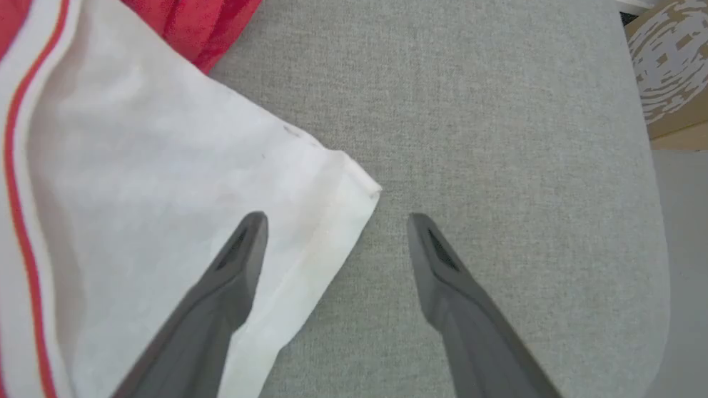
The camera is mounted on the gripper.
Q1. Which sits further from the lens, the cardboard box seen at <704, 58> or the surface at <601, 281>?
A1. the cardboard box seen at <704, 58>

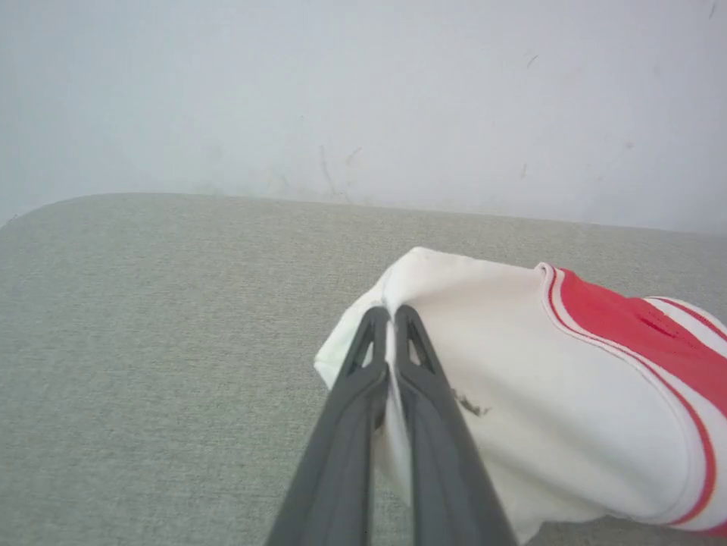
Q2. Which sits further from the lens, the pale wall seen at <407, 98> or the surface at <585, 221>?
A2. the surface at <585, 221>

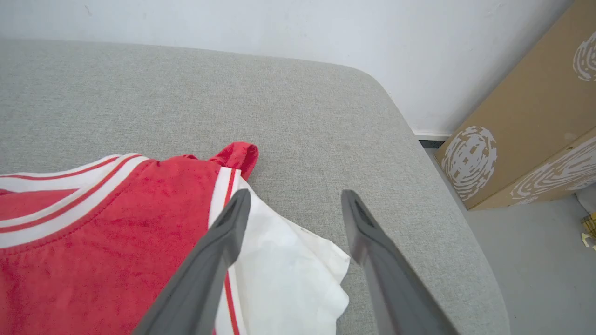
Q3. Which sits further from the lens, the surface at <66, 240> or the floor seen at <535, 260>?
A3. the floor seen at <535, 260>

